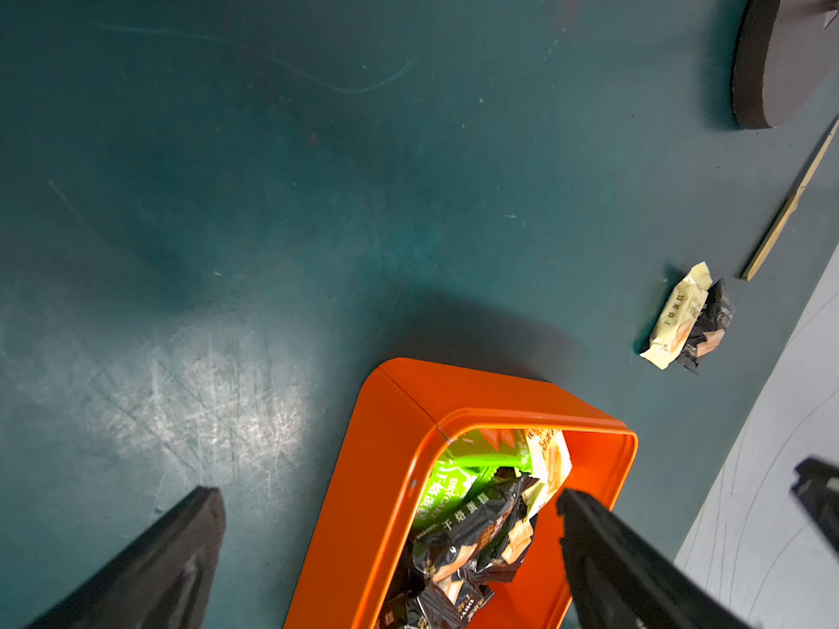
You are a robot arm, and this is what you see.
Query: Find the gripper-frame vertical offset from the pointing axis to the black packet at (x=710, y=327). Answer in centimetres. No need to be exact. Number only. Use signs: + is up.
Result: -8
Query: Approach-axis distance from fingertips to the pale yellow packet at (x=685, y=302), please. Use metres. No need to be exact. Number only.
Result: 0.21
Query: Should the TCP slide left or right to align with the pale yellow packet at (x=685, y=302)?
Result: right
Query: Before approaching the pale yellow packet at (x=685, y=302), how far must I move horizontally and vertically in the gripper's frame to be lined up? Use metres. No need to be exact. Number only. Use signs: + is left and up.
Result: (-0.25, -0.04)
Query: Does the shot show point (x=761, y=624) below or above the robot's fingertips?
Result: below
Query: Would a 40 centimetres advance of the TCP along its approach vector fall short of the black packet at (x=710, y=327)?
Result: no
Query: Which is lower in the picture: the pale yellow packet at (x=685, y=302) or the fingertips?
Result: the fingertips
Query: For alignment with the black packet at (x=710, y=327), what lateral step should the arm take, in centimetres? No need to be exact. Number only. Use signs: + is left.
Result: -30
